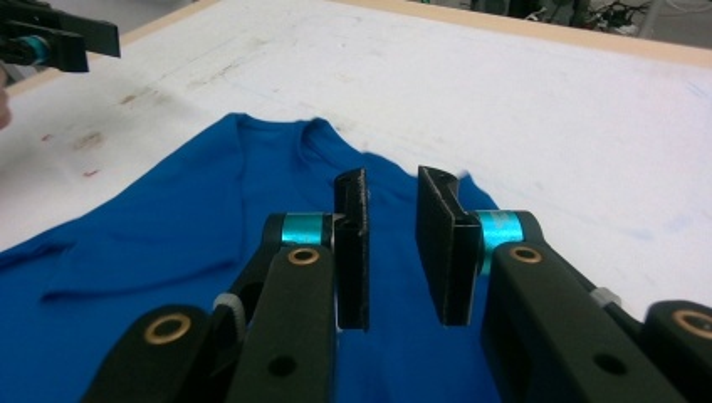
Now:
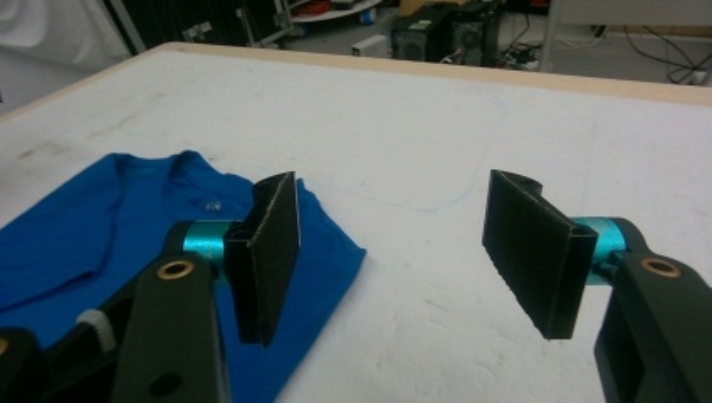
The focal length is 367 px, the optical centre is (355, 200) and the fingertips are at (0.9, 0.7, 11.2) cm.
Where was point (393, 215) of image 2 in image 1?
[590, 234]
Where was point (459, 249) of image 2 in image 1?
[689, 290]
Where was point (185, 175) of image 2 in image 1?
[313, 147]
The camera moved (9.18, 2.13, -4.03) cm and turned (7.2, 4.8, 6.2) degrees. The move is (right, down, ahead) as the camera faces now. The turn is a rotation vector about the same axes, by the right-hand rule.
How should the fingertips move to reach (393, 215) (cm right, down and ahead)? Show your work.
Match in image 1: (590, 234)
Lens distortion: small
With the camera's turn undone = (590, 234) rotated by (-7.2, -4.8, -6.2) degrees = (556, 255)
Shift in x = 556 − 393 = 163 px
Pixels from centre = 556 − 355 = 201 px
Depth = (focal length × move right − pixels from centre × move ahead) / shift = (367 × 9.18 − 201 × (-4.03)) / 163 = (3369.06 − (-810.03)) / 163 = 4179.09 / 163 = 25.6 cm
Right of the camera = (x − centre x) × depth / focal length = (393 − 355) × 25.6 / 367 = 2.7 cm
Down from the camera = (y − centre y) × depth / focal length = (215 − 200) × 25.6 / 367 = 1.0 cm
From the fingertips = (right, down, depth) − fingertips = (2.7, 1.0, 25.6) − (0.9, 0.7, 11.2) = (1.8, 0.3, 14.4) cm
Is that point where the fingertips would close? no
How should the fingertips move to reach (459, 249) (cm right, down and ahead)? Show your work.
Match in image 1: (689, 290)
Lens distortion: small
With the camera's turn undone = (689, 290) rotated by (-7.2, -4.8, -6.2) degrees = (656, 298)
Shift in x = 656 − 459 = 197 px
Pixels from centre = 656 − 355 = 301 px
Depth = (focal length × move right − pixels from centre × move ahead) / shift = (367 × 9.18 − 301 × (-4.03)) / 197 = (3369.06 − (-1213.03)) / 197 = 4582.09 / 197 = 23.3 cm
Right of the camera = (x − centre x) × depth / focal length = (459 − 355) × 23.3 / 367 = 6.6 cm
Down from the camera = (y − centre y) × depth / focal length = (249 − 200) × 23.3 / 367 = 3.1 cm
From the fingertips = (right, down, depth) − fingertips = (6.6, 3.1, 23.3) − (0.9, 0.7, 11.2) = (5.7, 2.4, 12.1) cm
Is that point where the fingertips would close? no
